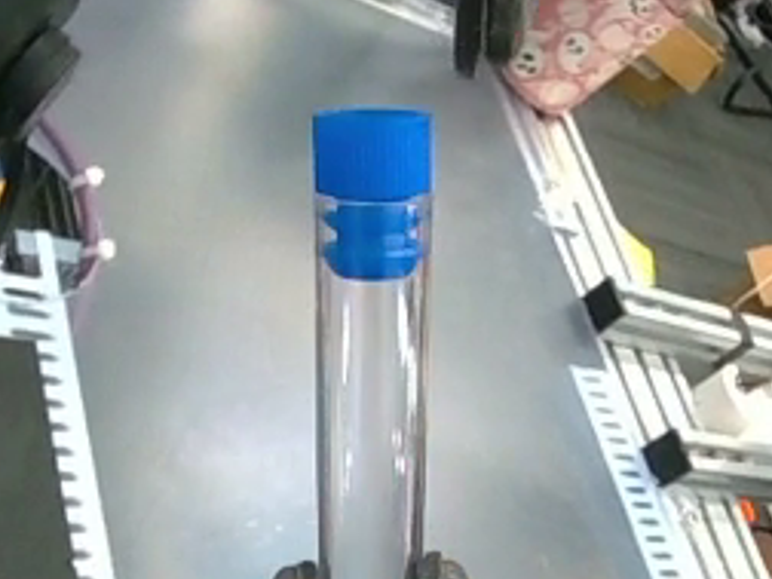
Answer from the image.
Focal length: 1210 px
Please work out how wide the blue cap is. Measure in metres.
0.012 meters
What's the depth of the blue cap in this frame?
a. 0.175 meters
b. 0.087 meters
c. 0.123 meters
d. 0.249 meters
c. 0.123 meters
